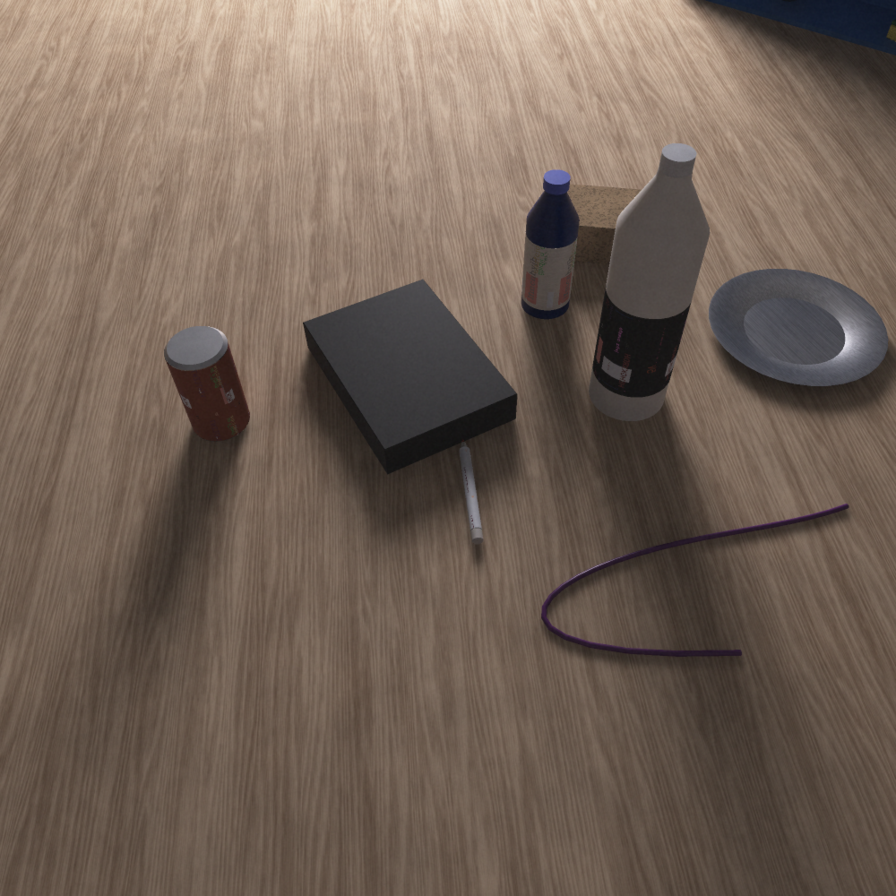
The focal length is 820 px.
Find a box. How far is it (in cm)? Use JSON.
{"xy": [409, 374], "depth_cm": 93.1}
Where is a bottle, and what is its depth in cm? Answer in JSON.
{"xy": [550, 249], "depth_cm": 96.6}
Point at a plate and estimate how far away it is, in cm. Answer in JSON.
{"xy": [798, 327], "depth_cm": 102.6}
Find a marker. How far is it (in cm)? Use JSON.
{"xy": [470, 495], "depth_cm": 86.3}
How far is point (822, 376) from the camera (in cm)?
96.0
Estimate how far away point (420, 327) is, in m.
0.981
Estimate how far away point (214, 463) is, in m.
0.911
